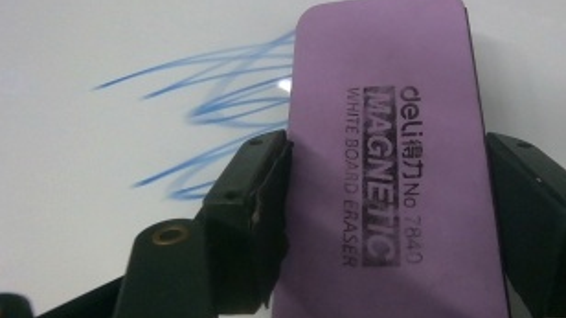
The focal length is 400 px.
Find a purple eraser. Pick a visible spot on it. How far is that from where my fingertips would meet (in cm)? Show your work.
Where the fingertips would meet: at (376, 166), depth ≈ 11.2 cm
Purple eraser: at (390, 298), depth ≈ 7.5 cm
Forward = object depth - fingertip depth = 7.5 - 11.2 = -3.7 cm
Right of the fingertips ≈ 0.0 cm
Down from the fingertips ≈ 2.3 cm
Distance = sqrt(forward^2 + right^2 + down^2) = sqrt((-3.7)^2 + 0.0^2 + 2.3^2) = 4.4 cm
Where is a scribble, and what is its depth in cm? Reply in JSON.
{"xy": [243, 72], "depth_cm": 15.4}
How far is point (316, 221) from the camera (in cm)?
8.3
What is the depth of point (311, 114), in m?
0.092
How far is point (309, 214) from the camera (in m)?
0.084
